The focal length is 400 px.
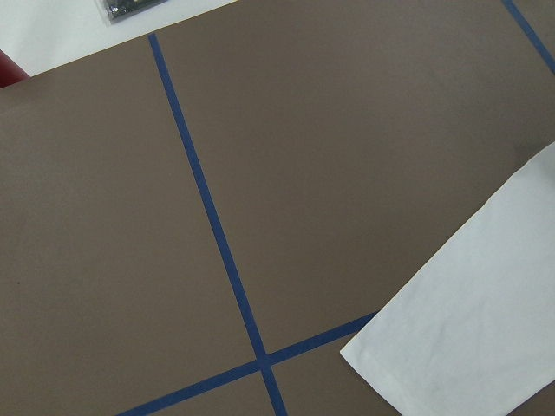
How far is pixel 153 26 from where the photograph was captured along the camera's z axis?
0.598m

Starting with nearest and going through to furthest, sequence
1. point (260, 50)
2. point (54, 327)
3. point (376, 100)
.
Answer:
point (54, 327) → point (376, 100) → point (260, 50)

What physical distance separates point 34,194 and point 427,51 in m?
0.462

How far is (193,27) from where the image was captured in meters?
0.484

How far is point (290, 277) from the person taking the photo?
1.284 feet

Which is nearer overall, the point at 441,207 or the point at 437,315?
the point at 437,315

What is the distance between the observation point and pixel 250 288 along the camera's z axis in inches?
15.40

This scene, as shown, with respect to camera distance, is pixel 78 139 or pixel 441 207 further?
pixel 78 139

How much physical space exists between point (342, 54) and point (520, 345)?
0.346 meters

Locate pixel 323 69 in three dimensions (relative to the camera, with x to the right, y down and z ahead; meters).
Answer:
(0.052, -0.159, 0.455)

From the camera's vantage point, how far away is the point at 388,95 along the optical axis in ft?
1.442

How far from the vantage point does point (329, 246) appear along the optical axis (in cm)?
39.7

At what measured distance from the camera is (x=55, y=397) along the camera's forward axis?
375 mm

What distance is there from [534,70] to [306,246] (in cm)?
31.5

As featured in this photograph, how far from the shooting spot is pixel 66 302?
400 mm

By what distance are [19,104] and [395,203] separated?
0.441m

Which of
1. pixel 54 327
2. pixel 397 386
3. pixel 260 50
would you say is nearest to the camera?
pixel 397 386

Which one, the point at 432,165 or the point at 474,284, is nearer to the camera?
the point at 474,284

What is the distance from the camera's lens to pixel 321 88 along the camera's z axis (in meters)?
0.448

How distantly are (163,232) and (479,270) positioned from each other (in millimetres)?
311

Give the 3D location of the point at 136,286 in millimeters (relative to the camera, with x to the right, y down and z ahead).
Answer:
(-140, 75, 400)

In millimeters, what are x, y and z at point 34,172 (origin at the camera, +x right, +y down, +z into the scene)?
(-269, -42, 444)

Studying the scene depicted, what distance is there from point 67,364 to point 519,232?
17.71 inches
